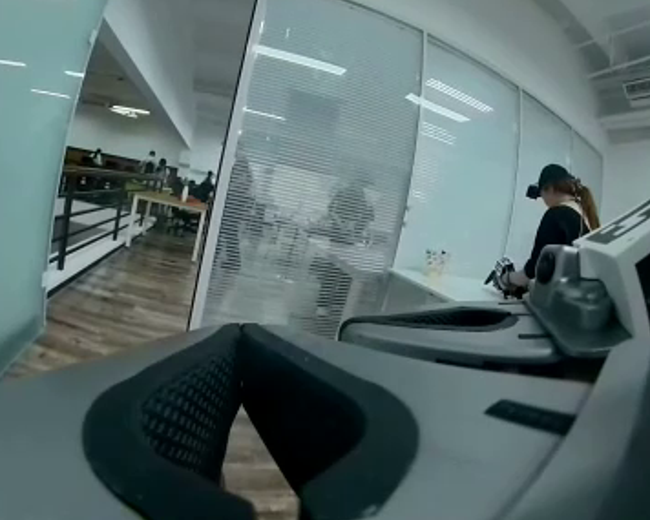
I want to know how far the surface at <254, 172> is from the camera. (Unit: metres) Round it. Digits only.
1.5
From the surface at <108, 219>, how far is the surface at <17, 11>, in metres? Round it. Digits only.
3.2
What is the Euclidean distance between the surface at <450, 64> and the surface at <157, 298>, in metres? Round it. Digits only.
3.3
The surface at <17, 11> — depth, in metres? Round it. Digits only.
0.3
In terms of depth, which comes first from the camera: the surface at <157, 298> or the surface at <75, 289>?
surface at <75, 289>
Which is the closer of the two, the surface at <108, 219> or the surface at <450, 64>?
surface at <450, 64>
